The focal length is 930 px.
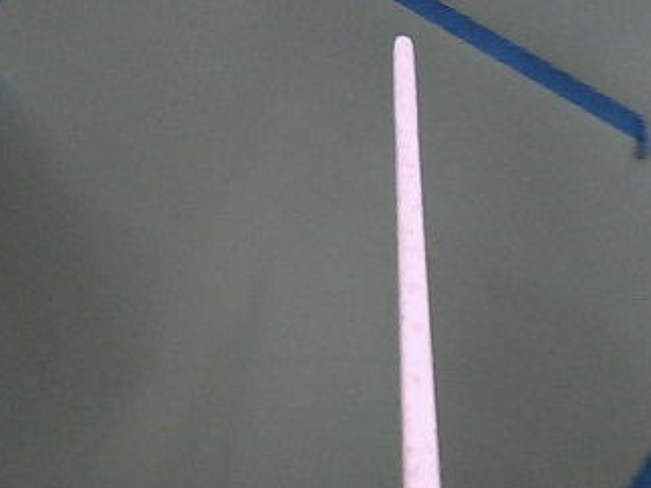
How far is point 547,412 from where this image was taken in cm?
42.2

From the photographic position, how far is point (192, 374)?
0.466 metres

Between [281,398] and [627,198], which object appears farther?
[281,398]

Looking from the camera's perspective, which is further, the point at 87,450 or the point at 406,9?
the point at 87,450

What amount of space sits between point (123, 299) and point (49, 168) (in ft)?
0.253

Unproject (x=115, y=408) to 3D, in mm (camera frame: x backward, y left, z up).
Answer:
(-477, 108, -85)

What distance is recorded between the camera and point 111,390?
1.565ft

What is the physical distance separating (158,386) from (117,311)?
0.142 ft

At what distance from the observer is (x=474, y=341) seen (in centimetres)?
43.1

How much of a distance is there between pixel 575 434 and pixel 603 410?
1.7 cm

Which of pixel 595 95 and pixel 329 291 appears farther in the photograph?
pixel 329 291

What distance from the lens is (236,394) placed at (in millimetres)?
460

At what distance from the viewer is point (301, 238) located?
0.451 meters

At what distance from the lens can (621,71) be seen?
415mm

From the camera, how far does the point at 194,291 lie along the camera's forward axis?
1.527 ft

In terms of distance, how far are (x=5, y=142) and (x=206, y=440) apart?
185mm

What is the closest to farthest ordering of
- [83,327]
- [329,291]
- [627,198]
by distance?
[627,198] < [329,291] < [83,327]

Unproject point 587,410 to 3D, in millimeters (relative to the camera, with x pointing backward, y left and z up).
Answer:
(-418, -120, -76)

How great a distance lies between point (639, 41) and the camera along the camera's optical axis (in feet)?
1.355

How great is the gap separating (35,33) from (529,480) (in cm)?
32.9

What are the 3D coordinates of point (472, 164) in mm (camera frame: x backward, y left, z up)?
(-431, -67, 36)

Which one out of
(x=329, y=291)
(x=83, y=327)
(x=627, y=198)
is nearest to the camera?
(x=627, y=198)

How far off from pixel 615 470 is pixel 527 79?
0.595 feet
